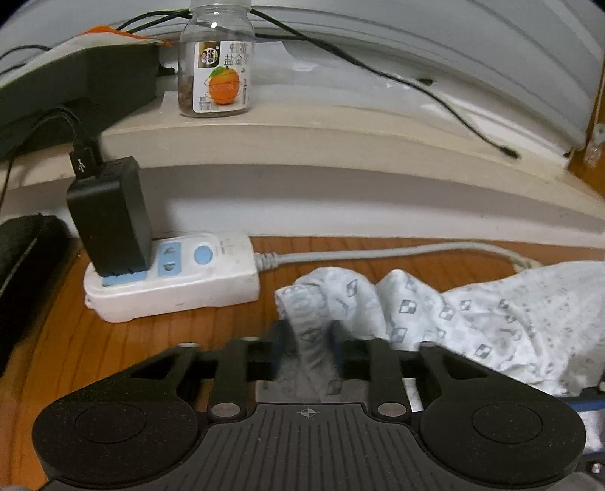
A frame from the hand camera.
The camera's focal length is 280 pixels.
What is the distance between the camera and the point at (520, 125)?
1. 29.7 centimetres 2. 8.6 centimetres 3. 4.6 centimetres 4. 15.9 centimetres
1
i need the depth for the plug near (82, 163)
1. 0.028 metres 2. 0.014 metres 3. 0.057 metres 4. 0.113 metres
4
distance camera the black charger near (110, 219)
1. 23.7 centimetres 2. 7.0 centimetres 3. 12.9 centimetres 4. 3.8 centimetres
3
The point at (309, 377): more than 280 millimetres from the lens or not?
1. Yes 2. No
2
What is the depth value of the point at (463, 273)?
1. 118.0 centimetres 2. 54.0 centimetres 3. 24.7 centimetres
3
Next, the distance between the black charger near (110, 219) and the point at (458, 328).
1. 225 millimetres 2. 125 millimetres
1
